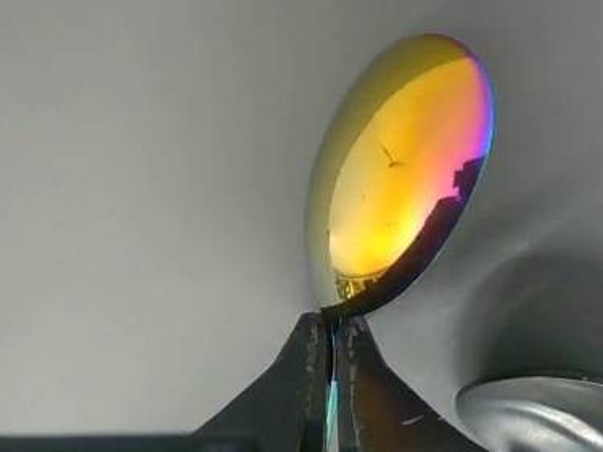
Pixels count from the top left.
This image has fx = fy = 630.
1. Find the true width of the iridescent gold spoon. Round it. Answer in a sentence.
The iridescent gold spoon measures 3 centimetres across.
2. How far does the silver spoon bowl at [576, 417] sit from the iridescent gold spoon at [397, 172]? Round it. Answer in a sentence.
A string stretched from the iridescent gold spoon to the silver spoon bowl would measure 6 centimetres.
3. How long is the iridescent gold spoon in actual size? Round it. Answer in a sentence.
The object referred to as the iridescent gold spoon is roughly 6 centimetres long.
